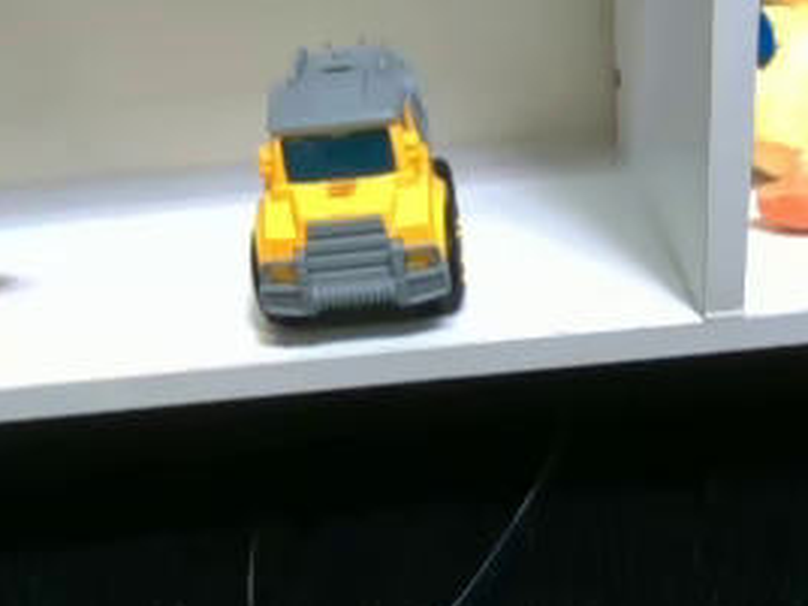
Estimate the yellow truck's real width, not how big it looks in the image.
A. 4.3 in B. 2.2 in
B
